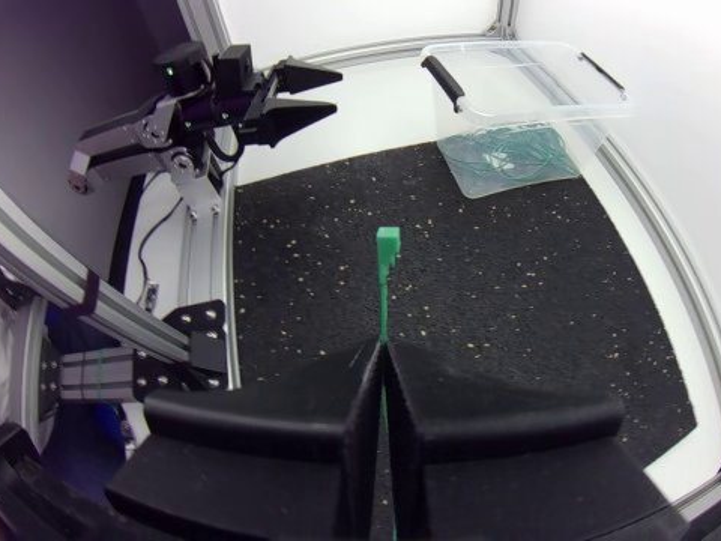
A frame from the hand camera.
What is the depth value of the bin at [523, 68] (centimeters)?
44cm.
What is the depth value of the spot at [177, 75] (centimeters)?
30cm.
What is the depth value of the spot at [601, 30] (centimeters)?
40cm.
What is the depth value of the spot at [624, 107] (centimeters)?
32cm.
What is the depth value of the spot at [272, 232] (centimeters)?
50cm.
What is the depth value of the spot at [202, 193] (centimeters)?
48cm.
